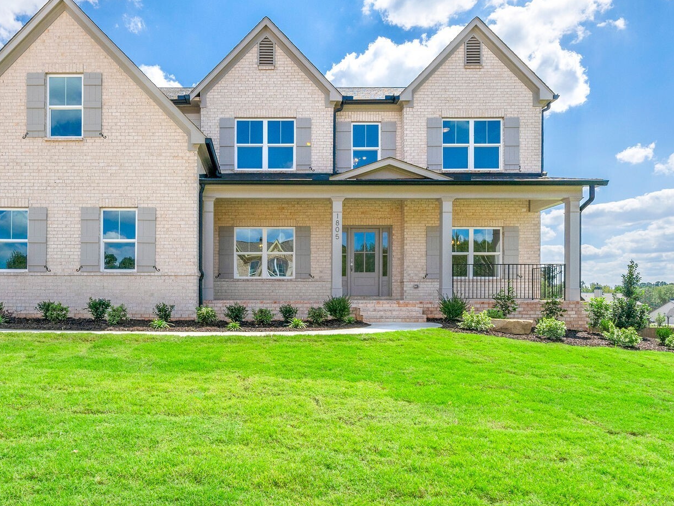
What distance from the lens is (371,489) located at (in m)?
3.79

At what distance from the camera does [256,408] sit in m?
5.34

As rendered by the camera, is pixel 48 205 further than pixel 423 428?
Yes

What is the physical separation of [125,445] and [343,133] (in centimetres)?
1340

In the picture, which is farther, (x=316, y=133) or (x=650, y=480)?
(x=316, y=133)

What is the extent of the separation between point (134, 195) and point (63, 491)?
32.2 feet

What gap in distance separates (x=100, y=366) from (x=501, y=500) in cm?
568

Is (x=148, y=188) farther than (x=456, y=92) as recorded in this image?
No

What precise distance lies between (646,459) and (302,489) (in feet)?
10.8

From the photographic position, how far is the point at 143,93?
38.6 feet

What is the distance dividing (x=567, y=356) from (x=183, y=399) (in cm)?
732

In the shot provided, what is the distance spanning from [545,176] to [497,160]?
5.06ft

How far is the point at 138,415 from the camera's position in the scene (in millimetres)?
4864

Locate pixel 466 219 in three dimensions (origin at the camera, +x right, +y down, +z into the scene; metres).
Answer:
(4.12, -1.19, 16.19)

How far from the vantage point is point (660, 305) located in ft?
220

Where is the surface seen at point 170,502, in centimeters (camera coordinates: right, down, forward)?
(-121, 178, 331)

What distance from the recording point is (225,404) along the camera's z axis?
5423 mm

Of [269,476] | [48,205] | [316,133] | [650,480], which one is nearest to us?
[269,476]

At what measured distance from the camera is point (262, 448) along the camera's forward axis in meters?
4.30

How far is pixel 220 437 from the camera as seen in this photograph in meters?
4.47

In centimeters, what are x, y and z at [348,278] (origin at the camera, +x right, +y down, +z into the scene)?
(27, 80, 1583)

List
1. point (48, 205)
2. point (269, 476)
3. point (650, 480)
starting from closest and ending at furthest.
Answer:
point (269, 476)
point (650, 480)
point (48, 205)

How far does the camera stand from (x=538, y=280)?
15.9 m
